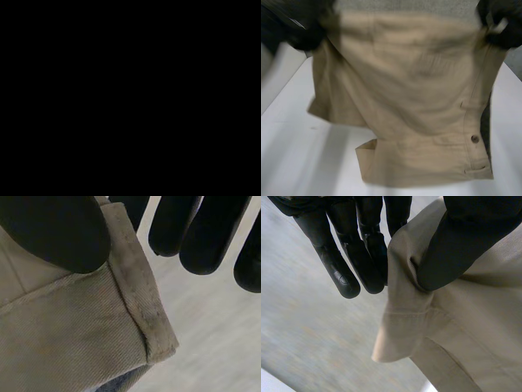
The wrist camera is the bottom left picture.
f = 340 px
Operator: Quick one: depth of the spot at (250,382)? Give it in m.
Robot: Approx. 0.69 m
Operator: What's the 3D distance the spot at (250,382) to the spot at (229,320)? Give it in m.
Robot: Approx. 0.13 m
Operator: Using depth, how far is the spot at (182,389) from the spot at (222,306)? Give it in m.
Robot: Approx. 0.20 m
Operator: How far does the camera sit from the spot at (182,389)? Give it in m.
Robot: Approx. 0.75 m
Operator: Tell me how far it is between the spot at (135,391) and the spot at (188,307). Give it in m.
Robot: Approx. 0.23 m
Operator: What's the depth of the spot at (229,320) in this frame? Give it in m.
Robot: Approx. 0.71 m
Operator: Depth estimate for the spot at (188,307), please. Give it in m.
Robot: Approx. 0.75 m
